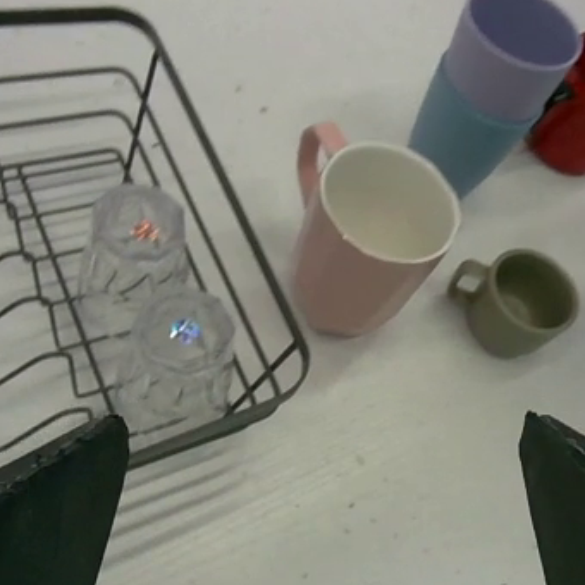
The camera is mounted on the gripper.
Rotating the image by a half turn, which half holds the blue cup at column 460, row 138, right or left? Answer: left
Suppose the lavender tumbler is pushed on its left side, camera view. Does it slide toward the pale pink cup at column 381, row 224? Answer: no
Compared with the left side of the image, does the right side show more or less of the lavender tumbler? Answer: more
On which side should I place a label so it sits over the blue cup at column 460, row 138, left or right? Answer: right
